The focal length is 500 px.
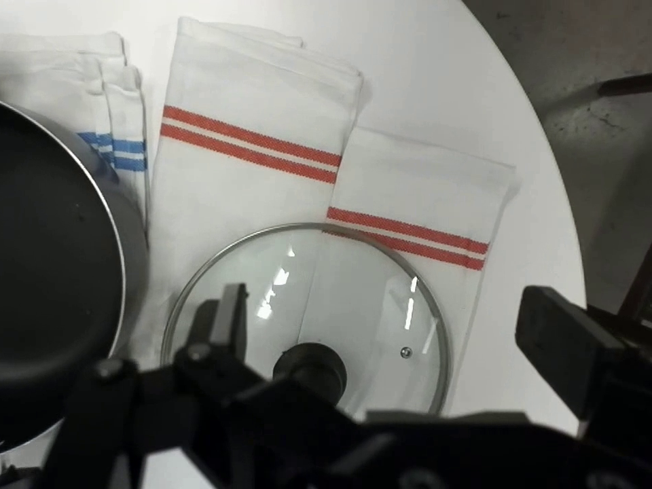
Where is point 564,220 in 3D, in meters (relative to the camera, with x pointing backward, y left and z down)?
(-0.445, -0.204, -0.021)

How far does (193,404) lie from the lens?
0.104 metres

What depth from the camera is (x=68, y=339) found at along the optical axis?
406mm

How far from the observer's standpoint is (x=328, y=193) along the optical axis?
418mm

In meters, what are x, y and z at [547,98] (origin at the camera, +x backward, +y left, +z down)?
(-1.217, -0.518, -0.344)

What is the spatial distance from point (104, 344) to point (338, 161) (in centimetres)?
24.5

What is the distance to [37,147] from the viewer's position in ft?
1.265

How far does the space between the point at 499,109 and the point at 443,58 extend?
2.47 inches

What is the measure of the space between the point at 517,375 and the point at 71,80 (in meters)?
0.454

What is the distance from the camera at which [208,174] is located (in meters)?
0.405

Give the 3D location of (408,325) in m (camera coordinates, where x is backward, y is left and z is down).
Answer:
(-0.439, -0.071, 0.071)

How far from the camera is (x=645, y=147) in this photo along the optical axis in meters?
1.259

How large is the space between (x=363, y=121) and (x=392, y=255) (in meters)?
0.114

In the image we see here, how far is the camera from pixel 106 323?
40.4cm

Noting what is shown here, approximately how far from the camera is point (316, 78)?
0.406 metres

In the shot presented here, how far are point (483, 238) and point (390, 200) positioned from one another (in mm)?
87

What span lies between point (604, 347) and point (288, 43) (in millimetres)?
349

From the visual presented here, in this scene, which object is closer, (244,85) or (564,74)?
(244,85)

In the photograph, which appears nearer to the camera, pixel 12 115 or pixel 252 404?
pixel 252 404

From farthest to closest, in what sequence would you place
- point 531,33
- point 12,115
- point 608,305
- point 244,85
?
point 608,305
point 531,33
point 244,85
point 12,115

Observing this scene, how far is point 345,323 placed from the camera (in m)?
0.432

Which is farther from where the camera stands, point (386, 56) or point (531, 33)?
point (531, 33)

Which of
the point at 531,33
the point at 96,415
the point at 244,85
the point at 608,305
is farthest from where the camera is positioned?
the point at 608,305
